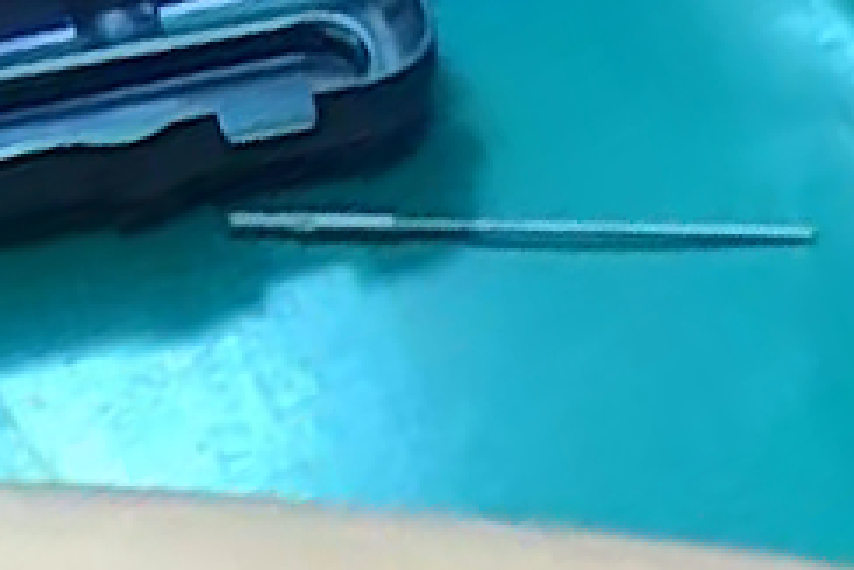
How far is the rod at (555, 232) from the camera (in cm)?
34.1
